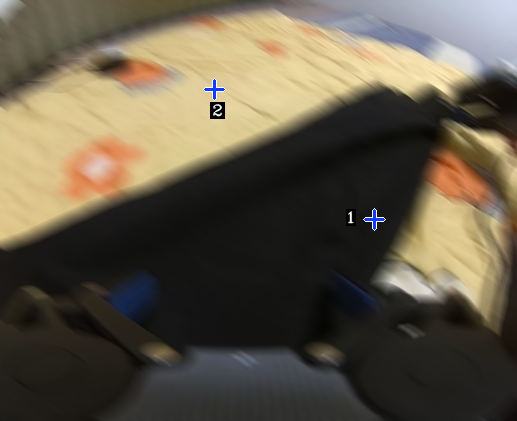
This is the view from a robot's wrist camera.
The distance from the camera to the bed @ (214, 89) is 36.9 cm.
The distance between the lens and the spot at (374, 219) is 20.7 cm.
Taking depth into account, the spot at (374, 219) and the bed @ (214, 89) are 28.3 cm apart.
